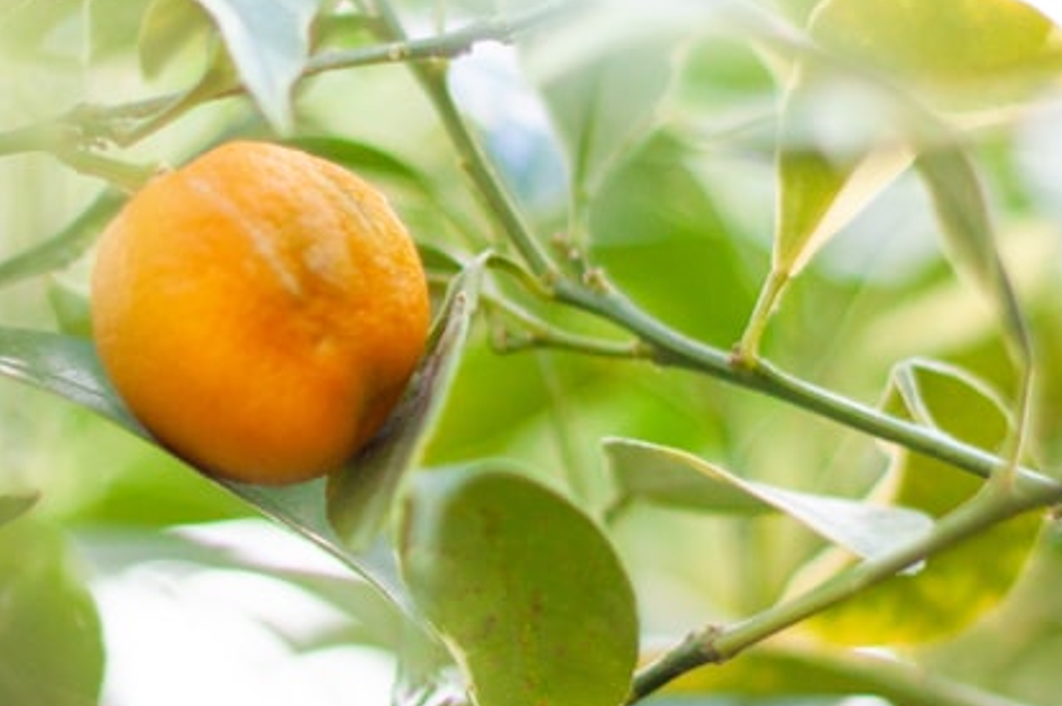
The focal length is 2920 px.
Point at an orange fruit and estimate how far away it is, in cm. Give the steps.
Position in the image: (259, 310)
Edges: (165, 175), (356, 451)
Apparent span = sqrt((356 - 165)**2 + (451 - 175)**2) = 336 px
Real span ~ 5.1 cm
Depth = focal length * real span / apparent span = 2920 * 5.1 / 336 = 44.3 cm
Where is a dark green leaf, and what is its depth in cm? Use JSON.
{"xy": [525, 607], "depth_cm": 44.2}
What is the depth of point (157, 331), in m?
0.44
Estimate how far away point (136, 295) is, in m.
0.45
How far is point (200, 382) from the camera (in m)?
0.44
